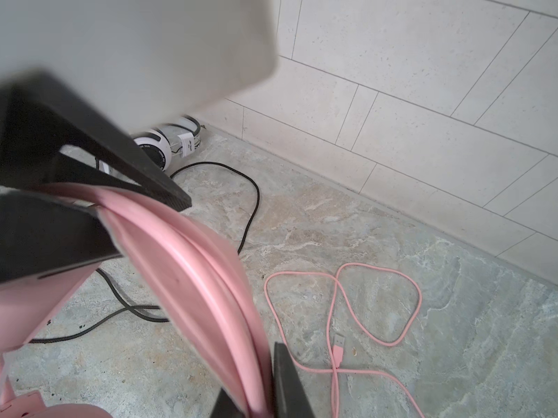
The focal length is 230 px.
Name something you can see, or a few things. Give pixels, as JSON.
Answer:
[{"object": "black cable", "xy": [258, 196]}, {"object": "headband", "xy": [193, 260]}]

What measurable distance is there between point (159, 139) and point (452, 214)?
62.3 cm

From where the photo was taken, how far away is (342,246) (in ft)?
1.543

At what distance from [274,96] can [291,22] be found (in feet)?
0.420

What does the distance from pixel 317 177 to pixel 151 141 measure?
14.47 inches

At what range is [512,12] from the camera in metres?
0.338

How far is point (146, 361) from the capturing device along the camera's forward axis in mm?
299

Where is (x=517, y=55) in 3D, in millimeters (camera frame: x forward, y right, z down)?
(359, 317, -191)

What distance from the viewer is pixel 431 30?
1.239ft

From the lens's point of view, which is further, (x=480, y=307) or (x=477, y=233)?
(x=477, y=233)

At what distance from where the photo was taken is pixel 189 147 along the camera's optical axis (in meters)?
0.518

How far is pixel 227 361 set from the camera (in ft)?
0.213

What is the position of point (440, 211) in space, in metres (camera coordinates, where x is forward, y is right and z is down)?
(0.540, 0.347, 0.008)

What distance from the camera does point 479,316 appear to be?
433 mm

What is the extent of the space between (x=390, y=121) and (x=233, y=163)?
1.106 feet

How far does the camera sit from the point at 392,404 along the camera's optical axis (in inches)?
12.78

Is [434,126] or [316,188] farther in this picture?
[316,188]

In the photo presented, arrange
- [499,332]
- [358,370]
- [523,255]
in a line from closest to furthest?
[358,370], [499,332], [523,255]
